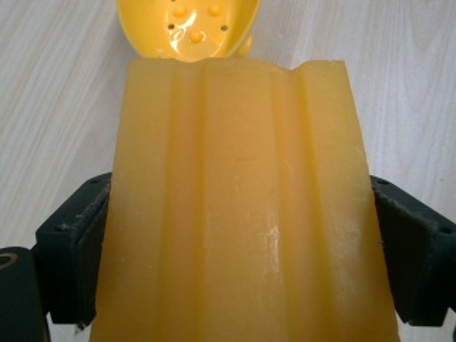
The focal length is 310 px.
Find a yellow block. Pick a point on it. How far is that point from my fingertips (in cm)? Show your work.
Where the fingertips would meet: pixel (233, 191), depth ≈ 11.4 cm
Yellow block: pixel (242, 260), depth ≈ 7.2 cm
Forward = object depth − fingertip depth = 7.2 − 11.4 = -4.2 cm
Right of the fingertips ≈ -0.1 cm
Down from the fingertips ≈ 1.3 cm
Distance = √(forward² + right² + down²) = √((-4.2)² + (-0.1)² + 1.3²) = 4.4 cm
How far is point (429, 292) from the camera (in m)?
0.067
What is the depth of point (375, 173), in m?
0.179
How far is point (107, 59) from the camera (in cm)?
21.1
